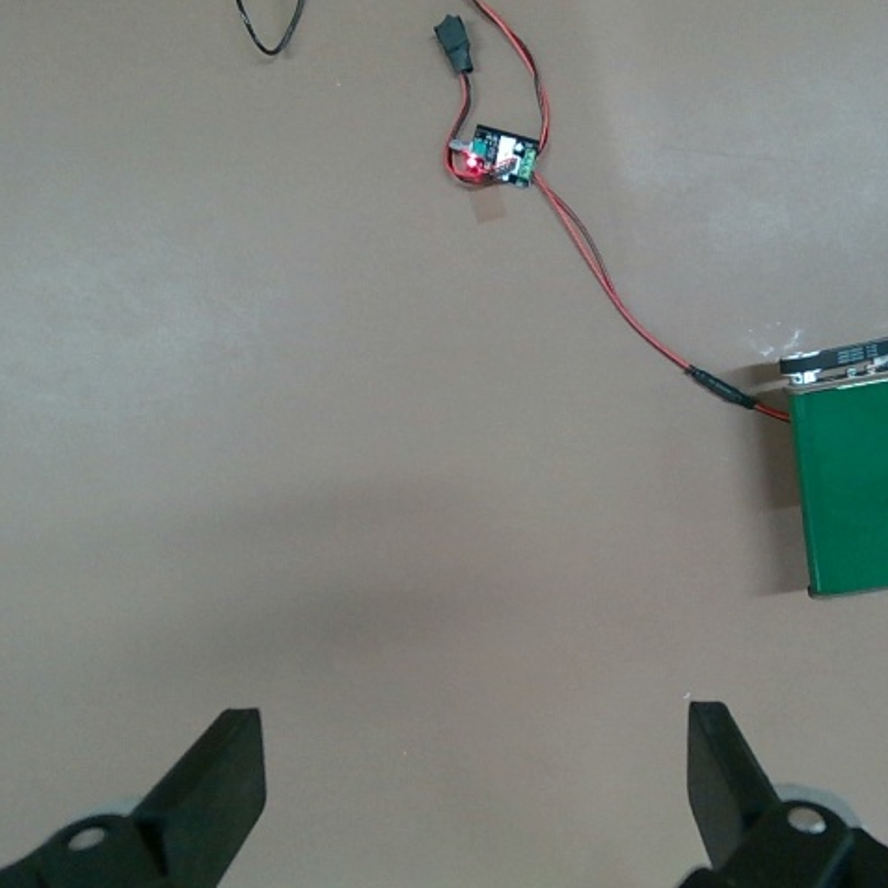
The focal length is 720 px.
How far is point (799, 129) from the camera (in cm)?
53.3
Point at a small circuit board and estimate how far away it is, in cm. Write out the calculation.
Position in the image: (501, 153)
Edges: (467, 147), (533, 165)
Span in pixels = √((533 − 467)² + (165 − 147)²) = 68 px
Physical span ≈ 5.1 cm
Depth = focal length × physical span ÷ span in pixels = 720 × 5.1 ÷ 68 = 54.0 cm
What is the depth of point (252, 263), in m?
0.566
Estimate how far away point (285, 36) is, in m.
0.535
